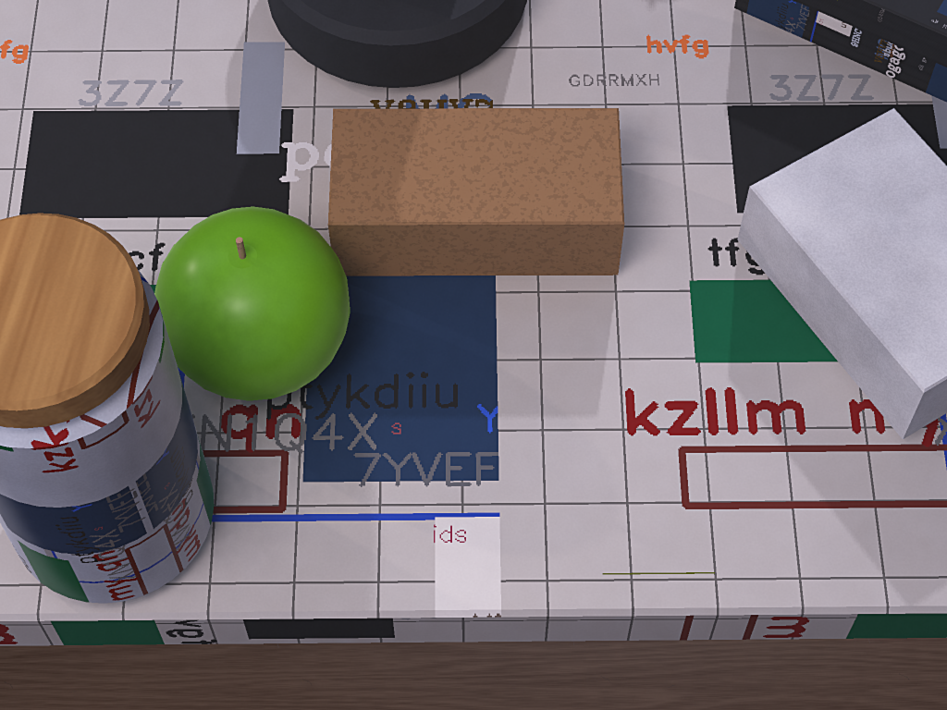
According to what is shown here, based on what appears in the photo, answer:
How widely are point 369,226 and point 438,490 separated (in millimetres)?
101

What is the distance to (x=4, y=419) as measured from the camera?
519 mm

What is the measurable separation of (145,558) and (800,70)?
0.337 meters

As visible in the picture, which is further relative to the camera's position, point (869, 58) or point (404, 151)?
point (869, 58)

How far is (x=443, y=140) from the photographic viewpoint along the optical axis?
27.20 inches

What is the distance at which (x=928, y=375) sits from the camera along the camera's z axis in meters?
0.640

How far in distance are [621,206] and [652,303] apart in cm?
4.4

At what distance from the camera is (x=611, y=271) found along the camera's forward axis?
702 millimetres

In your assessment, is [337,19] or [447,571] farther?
[337,19]

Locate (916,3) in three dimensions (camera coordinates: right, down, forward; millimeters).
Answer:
(175, -139, 722)

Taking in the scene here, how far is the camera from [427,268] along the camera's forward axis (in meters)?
0.700

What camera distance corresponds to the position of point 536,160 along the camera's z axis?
2.252 ft

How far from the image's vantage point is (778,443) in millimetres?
670

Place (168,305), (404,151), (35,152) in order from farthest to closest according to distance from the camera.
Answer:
(35,152) > (404,151) > (168,305)

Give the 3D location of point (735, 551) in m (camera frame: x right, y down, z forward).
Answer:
(0.093, 0.070, 0.649)

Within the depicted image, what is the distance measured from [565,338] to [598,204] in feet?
0.174

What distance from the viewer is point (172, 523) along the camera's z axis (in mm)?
609
